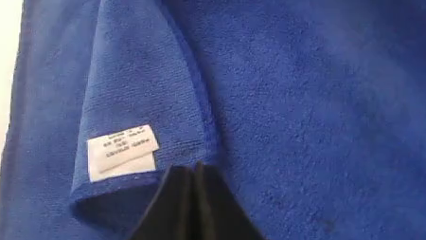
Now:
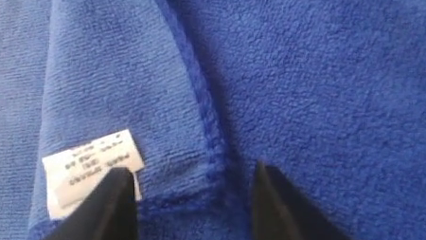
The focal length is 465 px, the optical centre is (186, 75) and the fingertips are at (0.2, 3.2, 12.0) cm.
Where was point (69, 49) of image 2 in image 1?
[109, 67]
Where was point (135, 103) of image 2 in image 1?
[154, 109]
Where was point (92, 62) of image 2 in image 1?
[125, 77]
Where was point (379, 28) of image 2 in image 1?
[318, 71]
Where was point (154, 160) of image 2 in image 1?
[167, 145]
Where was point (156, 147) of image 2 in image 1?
[169, 137]
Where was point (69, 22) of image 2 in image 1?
[110, 48]
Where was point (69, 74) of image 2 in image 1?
[108, 85]
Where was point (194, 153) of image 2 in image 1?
[196, 142]
